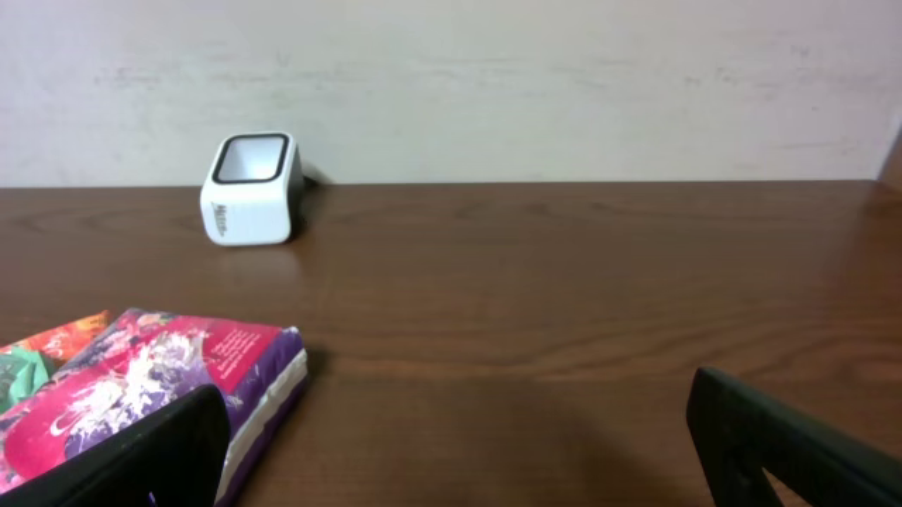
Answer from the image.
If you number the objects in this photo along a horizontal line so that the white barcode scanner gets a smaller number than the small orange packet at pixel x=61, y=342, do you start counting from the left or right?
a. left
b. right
b. right
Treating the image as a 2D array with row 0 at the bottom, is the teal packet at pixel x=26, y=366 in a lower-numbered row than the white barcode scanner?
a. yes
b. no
a. yes
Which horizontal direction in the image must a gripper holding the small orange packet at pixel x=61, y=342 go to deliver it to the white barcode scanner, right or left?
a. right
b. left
a. right
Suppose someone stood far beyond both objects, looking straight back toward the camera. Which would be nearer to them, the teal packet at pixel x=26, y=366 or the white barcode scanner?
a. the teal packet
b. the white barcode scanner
b. the white barcode scanner
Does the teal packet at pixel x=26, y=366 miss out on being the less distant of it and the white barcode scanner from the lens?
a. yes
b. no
b. no
